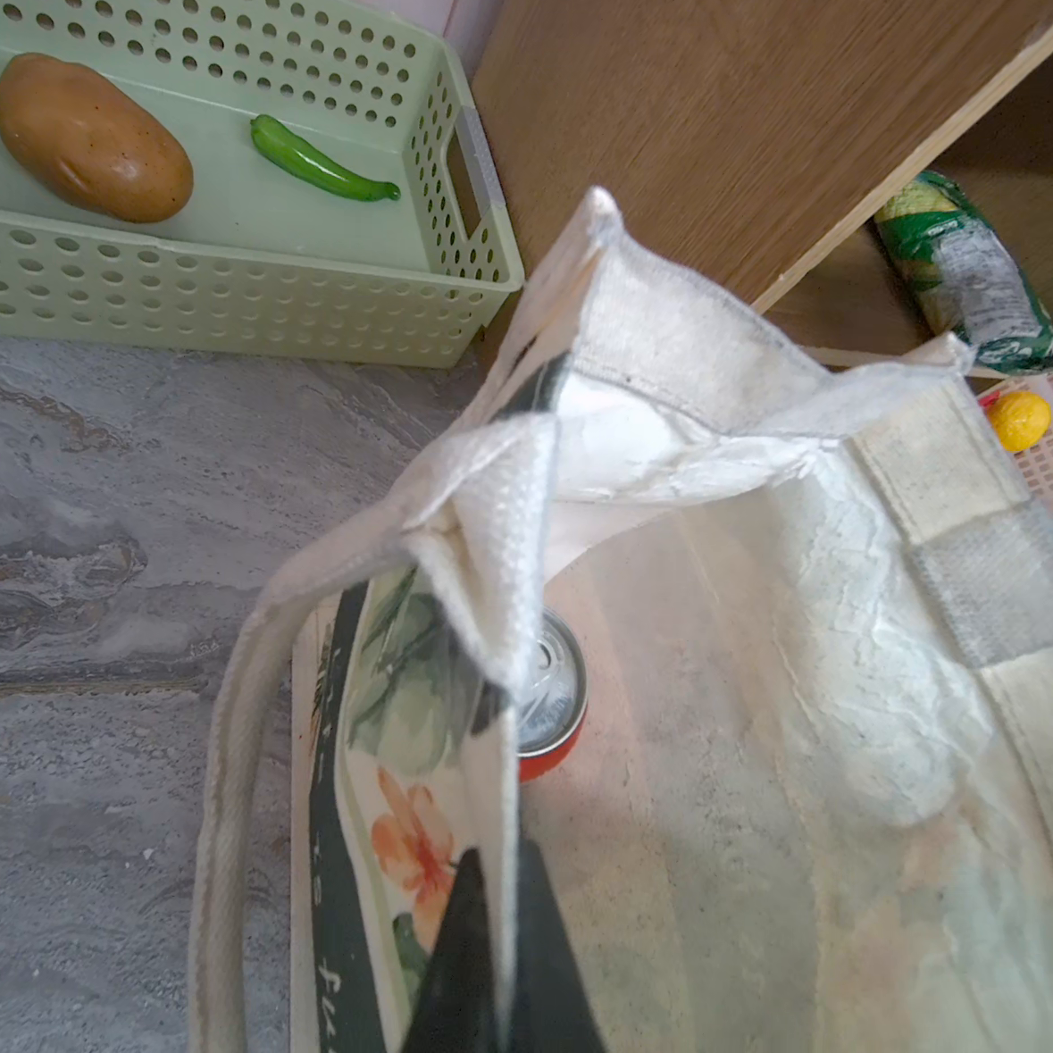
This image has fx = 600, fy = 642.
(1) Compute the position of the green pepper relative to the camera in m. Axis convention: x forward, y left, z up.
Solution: [0.388, 0.141, 0.237]
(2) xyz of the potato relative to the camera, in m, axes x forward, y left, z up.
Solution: [0.300, 0.205, 0.184]
